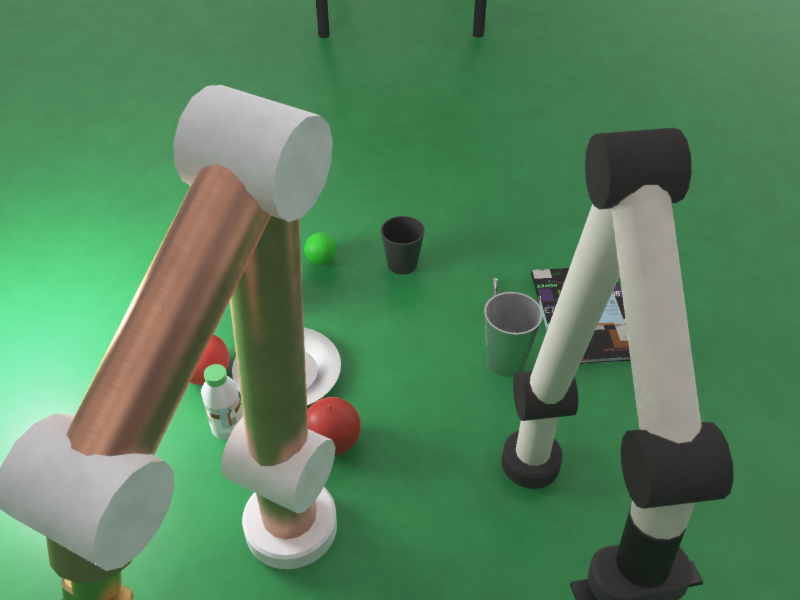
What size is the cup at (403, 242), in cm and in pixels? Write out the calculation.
Real span ~ 10.1 cm
Endpoints: (403, 216), (403, 274)
Span in the image = 274 - 216 = 58 px
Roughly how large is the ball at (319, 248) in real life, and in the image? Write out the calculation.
Real span ~ 5.4 cm
Endpoints: (309, 259), (331, 237)
Span in the image = sqrt((331 - 309)**2 + (259 - 237)**2) = 31 px
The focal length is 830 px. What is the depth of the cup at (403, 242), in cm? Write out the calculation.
Depth = focal length * real span / span in the image = 830 * 10.1 / 58 = 144.5 cm
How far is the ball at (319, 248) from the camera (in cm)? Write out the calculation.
Depth = focal length * real span / span in the image = 830 * 5.4 / 31 = 144.6 cm
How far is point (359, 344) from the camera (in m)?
1.35
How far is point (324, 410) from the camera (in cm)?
116.3
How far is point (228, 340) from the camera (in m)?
1.35
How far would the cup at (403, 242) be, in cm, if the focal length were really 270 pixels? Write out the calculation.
Depth = focal length * real span / span in the image = 270 * 10.1 / 58 = 47.0 cm
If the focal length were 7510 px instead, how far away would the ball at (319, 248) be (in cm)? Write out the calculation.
Depth = focal length * real span / span in the image = 7510 * 5.4 / 31 = 1308.2 cm
